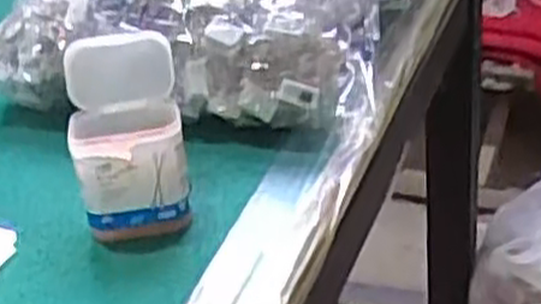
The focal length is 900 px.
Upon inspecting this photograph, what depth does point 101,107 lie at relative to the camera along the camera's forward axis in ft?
1.809

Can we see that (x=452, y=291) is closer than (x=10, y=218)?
No

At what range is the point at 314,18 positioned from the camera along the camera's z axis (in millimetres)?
640

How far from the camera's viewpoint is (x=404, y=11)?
2.473 ft

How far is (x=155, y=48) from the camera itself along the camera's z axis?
1.813 ft

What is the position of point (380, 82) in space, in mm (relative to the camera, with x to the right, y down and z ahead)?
(80, -51, 677)

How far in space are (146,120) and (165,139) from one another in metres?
0.047

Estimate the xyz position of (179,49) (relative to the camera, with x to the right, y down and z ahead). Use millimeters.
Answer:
(-64, -72, 631)

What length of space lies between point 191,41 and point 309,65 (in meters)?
0.083

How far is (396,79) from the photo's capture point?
0.702m

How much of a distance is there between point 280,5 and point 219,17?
4.3cm

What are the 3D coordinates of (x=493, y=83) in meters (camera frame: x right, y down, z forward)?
(0.342, -0.106, 1.437)

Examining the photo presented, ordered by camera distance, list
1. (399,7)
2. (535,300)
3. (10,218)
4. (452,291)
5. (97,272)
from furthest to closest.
(452,291)
(535,300)
(399,7)
(10,218)
(97,272)

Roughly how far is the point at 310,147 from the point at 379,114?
0.068m

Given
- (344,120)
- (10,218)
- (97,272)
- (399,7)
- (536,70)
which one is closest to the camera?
(97,272)

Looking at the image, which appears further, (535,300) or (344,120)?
(535,300)

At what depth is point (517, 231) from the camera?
105.8 centimetres

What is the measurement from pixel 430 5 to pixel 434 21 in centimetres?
2.4

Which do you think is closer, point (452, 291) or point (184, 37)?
point (184, 37)

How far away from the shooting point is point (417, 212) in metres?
1.538

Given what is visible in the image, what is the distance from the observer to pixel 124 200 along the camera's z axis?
1.705 ft

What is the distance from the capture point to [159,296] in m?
0.483

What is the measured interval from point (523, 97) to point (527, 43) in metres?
0.100
